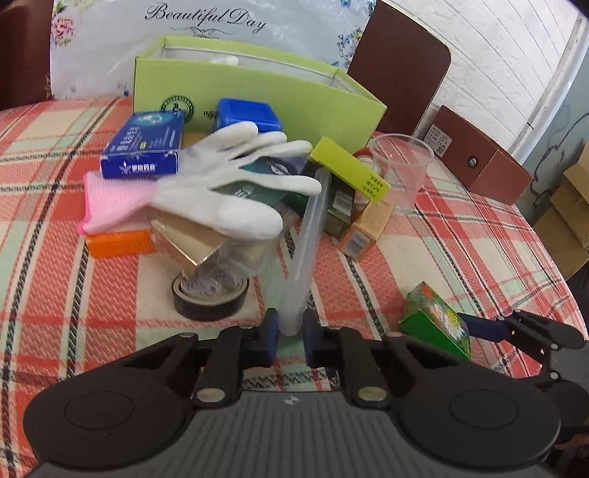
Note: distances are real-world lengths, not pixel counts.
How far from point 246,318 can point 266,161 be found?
11.3 cm

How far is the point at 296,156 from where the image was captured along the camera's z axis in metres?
0.21

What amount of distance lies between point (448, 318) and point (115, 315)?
232 millimetres

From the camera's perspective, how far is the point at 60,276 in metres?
0.13

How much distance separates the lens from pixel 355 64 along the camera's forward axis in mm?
377

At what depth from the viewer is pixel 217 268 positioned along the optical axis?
0.16 metres

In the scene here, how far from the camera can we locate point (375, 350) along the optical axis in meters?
0.09

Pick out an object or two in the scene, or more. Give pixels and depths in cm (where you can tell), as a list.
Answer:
- clear plastic tube (306, 243)
- brown box (479, 154): 42.1 cm
- yellow-green box (350, 169): 20.1 cm
- light green open box (258, 92): 24.0 cm
- blue box (144, 147): 15.7 cm
- white glove (234, 212): 14.4 cm

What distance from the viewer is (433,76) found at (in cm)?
41.3

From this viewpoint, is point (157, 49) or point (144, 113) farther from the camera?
point (157, 49)

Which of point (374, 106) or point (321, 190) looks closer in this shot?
point (321, 190)

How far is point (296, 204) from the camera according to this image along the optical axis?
9.14 inches

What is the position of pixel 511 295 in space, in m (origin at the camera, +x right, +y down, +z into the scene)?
(0.322, 0.068, 0.298)

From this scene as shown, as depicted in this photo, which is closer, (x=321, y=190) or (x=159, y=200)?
(x=159, y=200)

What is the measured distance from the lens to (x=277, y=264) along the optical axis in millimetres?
198

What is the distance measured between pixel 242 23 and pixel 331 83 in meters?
0.18

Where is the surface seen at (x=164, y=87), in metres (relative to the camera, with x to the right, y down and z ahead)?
(-0.120, -0.154, 0.208)

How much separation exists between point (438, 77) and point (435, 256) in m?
0.41
